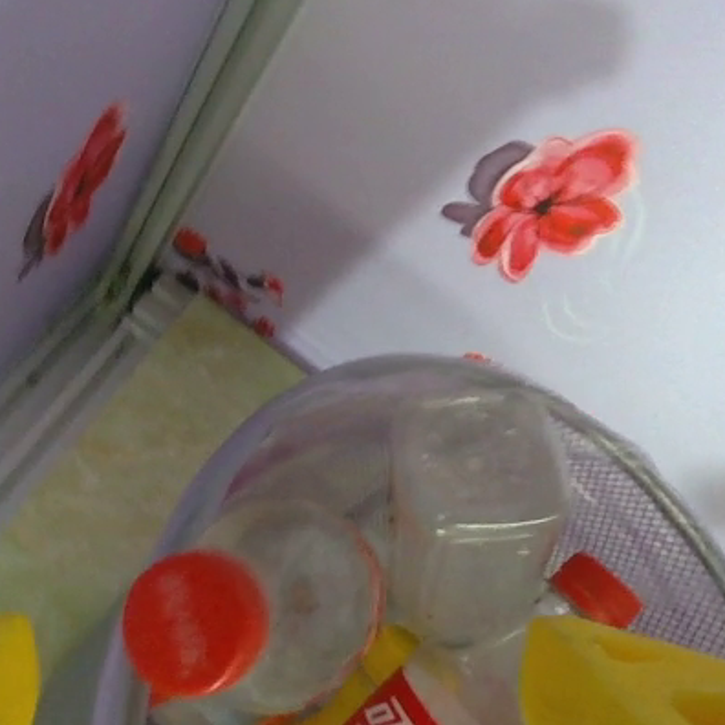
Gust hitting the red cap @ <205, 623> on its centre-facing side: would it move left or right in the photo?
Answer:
left
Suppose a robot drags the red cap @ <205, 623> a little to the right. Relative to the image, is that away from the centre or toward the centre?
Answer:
toward the centre
